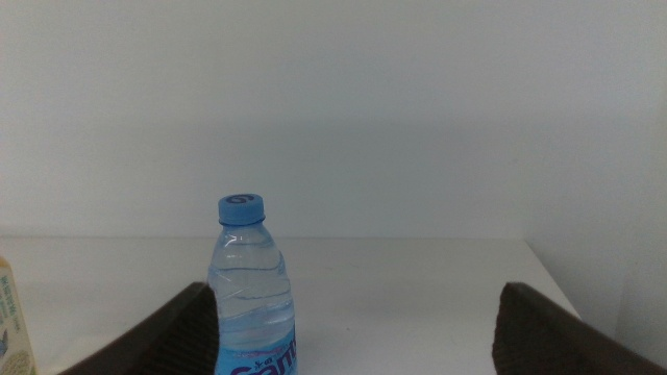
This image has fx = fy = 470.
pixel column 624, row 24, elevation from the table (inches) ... 11
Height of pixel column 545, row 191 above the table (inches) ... 3
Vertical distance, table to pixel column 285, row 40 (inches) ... 11
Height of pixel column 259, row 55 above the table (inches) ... 10
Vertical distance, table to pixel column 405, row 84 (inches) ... 8
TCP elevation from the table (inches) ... 8
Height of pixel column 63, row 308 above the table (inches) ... 0
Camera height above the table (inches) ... 11
